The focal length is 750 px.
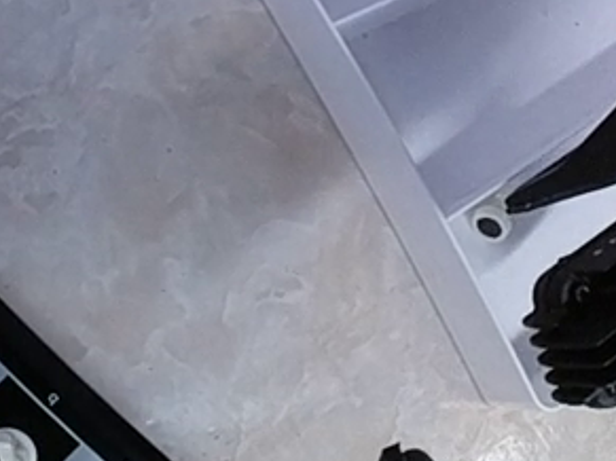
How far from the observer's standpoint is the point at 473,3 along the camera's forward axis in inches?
12.74

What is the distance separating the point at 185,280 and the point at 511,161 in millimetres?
147

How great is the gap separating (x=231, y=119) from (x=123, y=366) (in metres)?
0.099

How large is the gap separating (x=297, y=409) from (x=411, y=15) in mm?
169

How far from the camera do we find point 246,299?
0.265 m

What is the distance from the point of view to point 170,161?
26.5 centimetres

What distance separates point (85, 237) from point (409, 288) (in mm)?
123

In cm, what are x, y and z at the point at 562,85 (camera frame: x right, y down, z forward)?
(11.9, -6.3, 33.1)

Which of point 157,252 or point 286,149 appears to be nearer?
point 157,252

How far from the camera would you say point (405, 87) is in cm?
30.2

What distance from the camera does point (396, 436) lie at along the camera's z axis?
0.900 ft

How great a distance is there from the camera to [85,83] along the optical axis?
260 mm

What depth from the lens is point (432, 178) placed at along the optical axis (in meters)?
0.298

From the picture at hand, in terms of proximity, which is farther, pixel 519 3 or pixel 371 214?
pixel 519 3

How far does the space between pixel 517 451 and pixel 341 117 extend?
0.499ft

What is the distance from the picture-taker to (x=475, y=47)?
318mm

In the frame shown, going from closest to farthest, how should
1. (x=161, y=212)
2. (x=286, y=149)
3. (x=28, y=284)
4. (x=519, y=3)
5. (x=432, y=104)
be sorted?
(x=28, y=284), (x=161, y=212), (x=286, y=149), (x=432, y=104), (x=519, y=3)

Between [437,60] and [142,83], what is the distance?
0.412 feet

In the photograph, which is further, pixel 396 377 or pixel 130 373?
pixel 396 377

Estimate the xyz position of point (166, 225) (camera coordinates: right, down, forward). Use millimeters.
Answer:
(-50, -2, 260)

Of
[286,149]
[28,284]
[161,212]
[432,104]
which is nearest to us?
[28,284]

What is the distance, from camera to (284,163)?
10.99 inches

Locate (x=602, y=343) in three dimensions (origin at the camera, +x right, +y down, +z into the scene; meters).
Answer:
(0.066, 0.027, 0.160)
